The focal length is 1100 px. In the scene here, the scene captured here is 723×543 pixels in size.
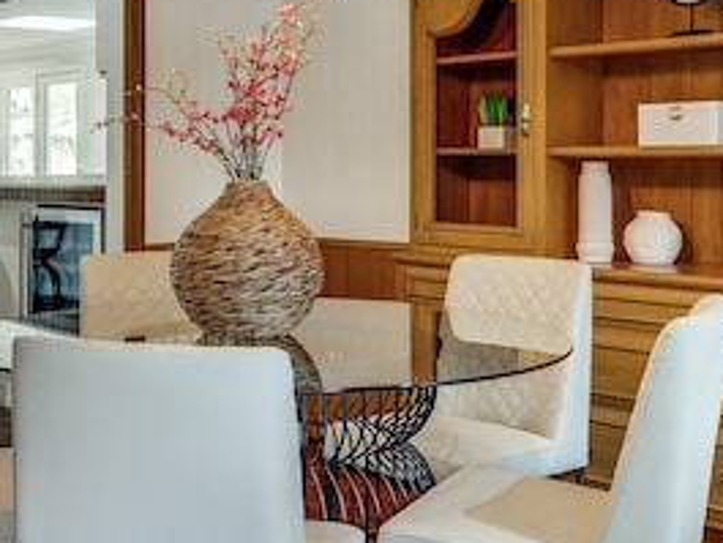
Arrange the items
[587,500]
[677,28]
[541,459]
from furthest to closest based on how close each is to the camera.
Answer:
[677,28] → [541,459] → [587,500]

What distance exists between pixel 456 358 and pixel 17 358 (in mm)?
1081

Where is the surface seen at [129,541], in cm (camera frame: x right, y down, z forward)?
(-36, 42, 171)

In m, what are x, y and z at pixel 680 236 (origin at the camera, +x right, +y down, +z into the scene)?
(1.07, -0.13, 3.93)

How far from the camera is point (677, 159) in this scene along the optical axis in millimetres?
3978

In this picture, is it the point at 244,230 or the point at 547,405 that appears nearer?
the point at 244,230

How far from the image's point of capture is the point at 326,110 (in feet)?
15.7

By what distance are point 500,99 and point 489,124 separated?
100 mm

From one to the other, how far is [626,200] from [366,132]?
1.12 meters

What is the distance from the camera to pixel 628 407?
147 inches

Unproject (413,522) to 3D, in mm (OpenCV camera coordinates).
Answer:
(95, 492, 2243)

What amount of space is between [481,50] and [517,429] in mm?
1732

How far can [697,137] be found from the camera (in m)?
3.66

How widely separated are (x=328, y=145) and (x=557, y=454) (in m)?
2.15

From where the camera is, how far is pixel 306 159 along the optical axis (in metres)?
4.90

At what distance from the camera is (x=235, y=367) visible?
1.62m

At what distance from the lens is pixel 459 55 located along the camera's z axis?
13.8ft

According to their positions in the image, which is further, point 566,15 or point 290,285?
point 566,15

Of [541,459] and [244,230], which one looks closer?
[244,230]

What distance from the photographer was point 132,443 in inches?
65.6

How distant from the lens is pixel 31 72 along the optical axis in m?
10.8

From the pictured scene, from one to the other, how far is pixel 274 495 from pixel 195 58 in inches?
127

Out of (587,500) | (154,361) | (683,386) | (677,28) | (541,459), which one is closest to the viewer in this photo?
(154,361)
